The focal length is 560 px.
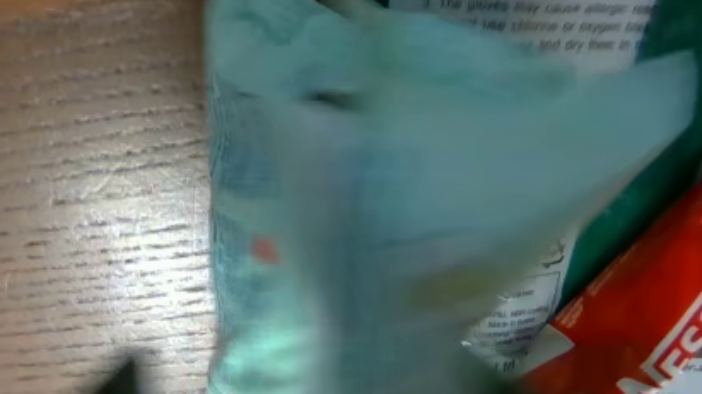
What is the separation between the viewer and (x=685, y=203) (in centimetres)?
12.5

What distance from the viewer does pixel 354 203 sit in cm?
10.9

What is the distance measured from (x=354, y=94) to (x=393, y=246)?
31mm

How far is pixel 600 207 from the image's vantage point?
0.13m

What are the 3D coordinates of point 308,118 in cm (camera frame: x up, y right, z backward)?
(1.5, -0.8, -10.5)

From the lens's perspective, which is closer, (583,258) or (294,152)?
(294,152)

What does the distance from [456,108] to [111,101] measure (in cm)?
7.4

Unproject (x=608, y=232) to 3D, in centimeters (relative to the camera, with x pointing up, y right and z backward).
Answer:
(-0.8, 5.7, -13.0)

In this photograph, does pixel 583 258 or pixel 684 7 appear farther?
pixel 583 258

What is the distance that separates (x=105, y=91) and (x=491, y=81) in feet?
0.27

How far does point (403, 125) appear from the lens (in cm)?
10.7

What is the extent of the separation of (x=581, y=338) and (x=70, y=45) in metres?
0.13

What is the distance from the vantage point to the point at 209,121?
12.3 centimetres

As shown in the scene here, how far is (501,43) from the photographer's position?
0.352 ft

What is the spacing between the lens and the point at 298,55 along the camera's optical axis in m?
0.10

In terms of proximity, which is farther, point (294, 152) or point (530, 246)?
point (530, 246)

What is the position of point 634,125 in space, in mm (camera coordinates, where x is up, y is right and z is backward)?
(14, 56, -117)

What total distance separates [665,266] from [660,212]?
0.039 feet

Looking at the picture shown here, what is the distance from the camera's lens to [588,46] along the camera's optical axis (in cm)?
11.0

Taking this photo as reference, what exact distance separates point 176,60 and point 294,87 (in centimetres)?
3.1

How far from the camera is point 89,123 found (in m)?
0.12
